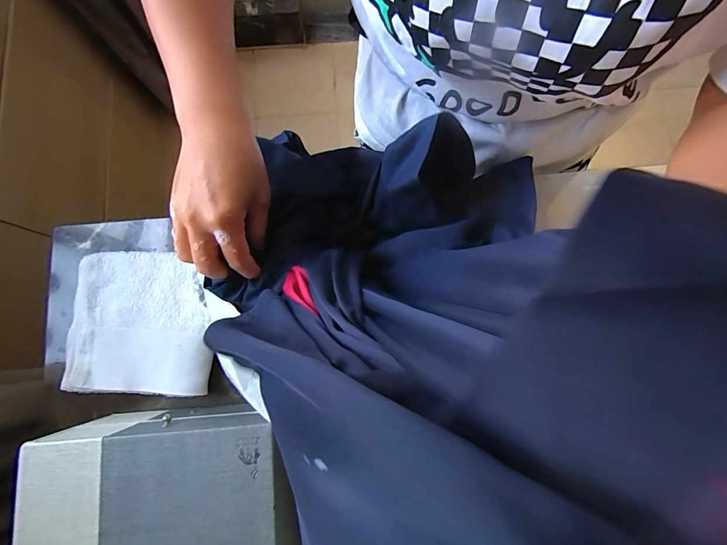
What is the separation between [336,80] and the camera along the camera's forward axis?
1309 mm

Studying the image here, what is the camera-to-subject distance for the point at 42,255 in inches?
31.44

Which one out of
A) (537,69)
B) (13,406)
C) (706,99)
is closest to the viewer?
(537,69)

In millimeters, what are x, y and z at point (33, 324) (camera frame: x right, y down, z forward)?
(-718, 112, 781)

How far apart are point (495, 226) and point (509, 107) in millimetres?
102

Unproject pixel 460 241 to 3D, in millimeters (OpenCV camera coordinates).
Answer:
(85, -27, 316)

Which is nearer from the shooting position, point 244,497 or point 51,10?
point 244,497

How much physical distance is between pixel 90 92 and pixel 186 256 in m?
0.975

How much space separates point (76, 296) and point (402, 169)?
492 mm

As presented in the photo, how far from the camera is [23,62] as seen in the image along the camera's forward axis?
0.743 m

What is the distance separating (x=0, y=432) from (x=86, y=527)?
31.1 cm

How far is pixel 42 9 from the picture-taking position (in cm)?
80.2

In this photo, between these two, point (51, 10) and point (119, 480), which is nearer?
point (119, 480)

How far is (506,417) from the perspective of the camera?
85 mm

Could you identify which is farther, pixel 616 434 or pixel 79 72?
pixel 79 72

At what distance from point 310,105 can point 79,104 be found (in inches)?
25.89

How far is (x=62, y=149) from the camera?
84.0 cm

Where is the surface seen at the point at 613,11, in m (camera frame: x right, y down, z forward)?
(0.119, -0.124, 0.171)

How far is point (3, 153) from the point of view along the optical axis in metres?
0.685

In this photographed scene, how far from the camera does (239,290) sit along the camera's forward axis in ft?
1.071

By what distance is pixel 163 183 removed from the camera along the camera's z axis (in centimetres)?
120.8

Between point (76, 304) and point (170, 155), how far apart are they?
912mm

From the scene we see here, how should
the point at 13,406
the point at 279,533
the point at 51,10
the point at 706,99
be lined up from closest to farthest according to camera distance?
1. the point at 706,99
2. the point at 279,533
3. the point at 13,406
4. the point at 51,10
